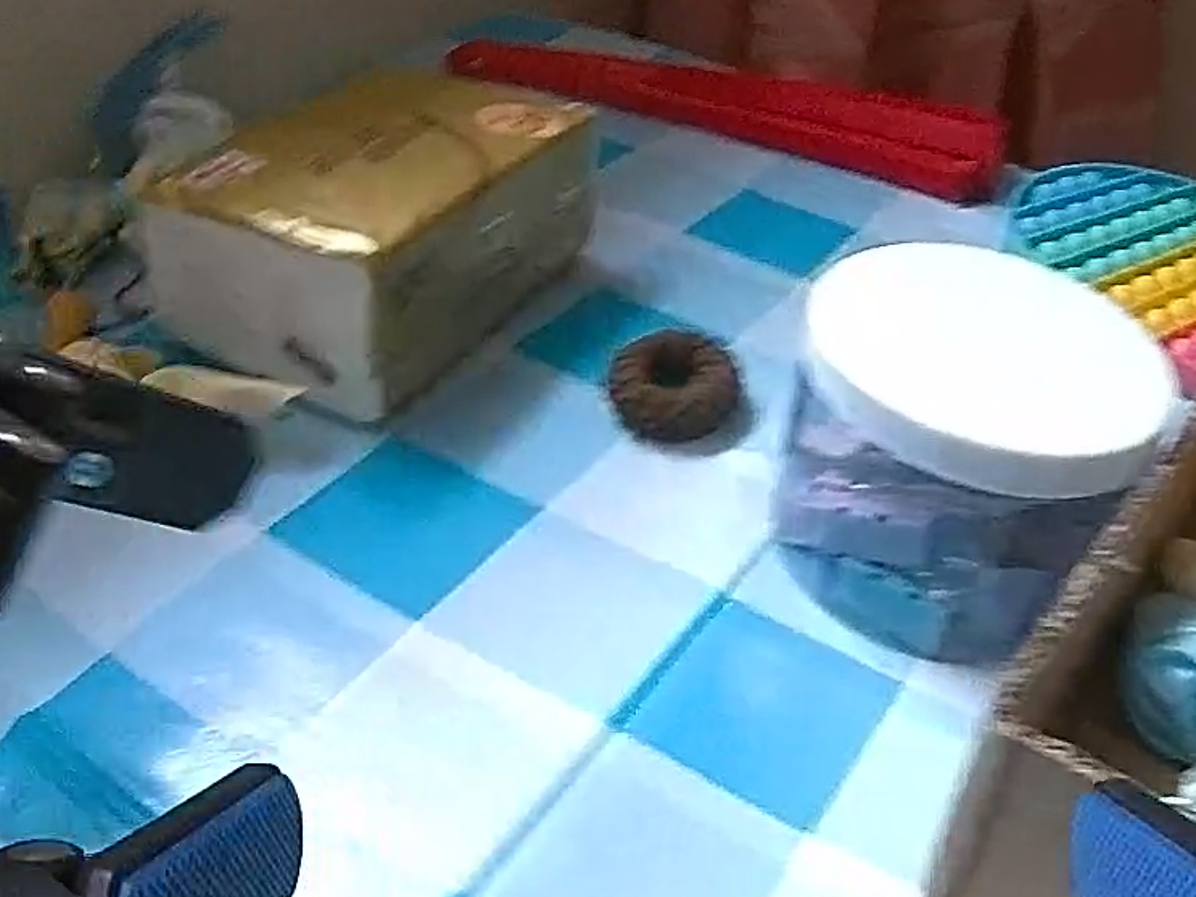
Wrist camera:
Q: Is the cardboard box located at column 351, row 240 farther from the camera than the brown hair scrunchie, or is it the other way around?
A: That's the brown hair scrunchie.
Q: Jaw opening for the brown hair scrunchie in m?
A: Roughly 0.041 m.
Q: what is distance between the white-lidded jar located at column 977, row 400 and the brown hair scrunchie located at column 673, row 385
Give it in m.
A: About 0.131 m apart.
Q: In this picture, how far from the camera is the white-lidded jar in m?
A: Roughly 0.281 m.
